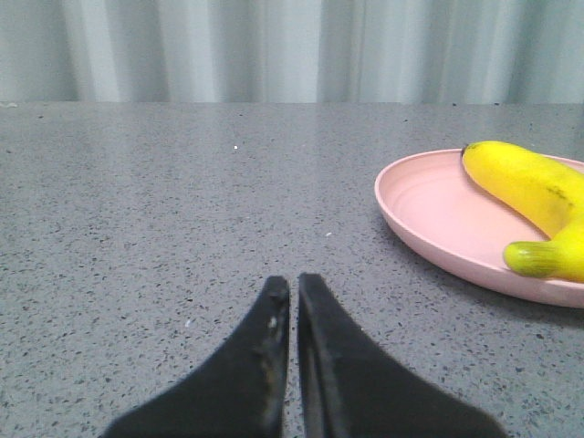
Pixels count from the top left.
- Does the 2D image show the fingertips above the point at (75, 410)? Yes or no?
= Yes
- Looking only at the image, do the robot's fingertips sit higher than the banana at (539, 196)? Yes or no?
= No
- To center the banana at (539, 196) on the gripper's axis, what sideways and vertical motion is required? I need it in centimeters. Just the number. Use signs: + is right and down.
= (16.6, 3.0)
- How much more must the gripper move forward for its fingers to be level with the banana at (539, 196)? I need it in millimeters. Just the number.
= 182
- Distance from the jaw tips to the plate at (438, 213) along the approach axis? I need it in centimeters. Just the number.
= 22.0
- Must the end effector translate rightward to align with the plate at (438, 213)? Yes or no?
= Yes
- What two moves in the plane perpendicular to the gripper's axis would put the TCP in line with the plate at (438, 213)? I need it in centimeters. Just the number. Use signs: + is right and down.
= (11.5, 5.8)
